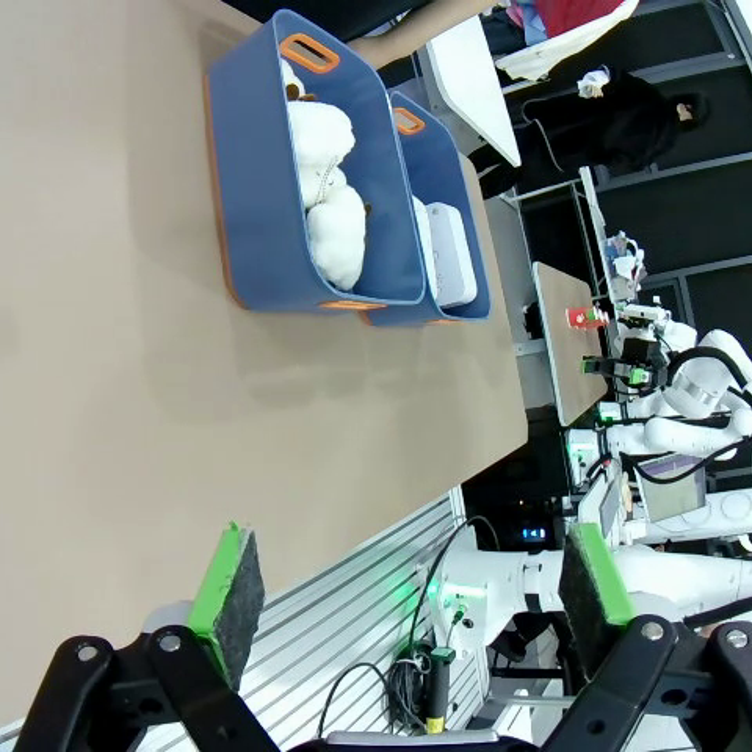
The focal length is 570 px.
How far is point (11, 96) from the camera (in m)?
0.29
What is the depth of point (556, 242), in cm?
490.1
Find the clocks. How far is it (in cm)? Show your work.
Location: (447, 256)
Opposite edges: (447, 204), (458, 304)
Span in the image = √((458 − 447)² + (304 − 204)²) = 101 px
Actual span ≈ 13.4 cm
Depth = focal length × actual span / span in the image = 570 × 13.4 / 101 = 75.6 cm
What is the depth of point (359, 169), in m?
0.60
